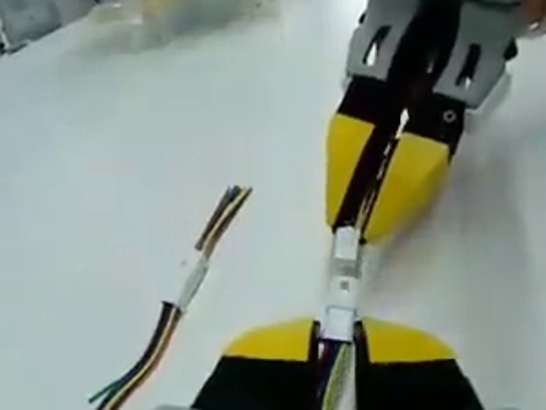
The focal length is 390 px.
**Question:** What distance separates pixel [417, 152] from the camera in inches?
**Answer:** 6.1in.

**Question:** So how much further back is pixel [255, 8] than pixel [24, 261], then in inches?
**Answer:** 14.9in.

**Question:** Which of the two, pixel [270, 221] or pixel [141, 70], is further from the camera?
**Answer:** Pixel [141, 70].

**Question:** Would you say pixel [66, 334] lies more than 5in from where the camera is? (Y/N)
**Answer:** Y.

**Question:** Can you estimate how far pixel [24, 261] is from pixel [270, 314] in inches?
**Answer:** 6.7in.

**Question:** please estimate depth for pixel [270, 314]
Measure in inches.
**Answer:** 6.8in.

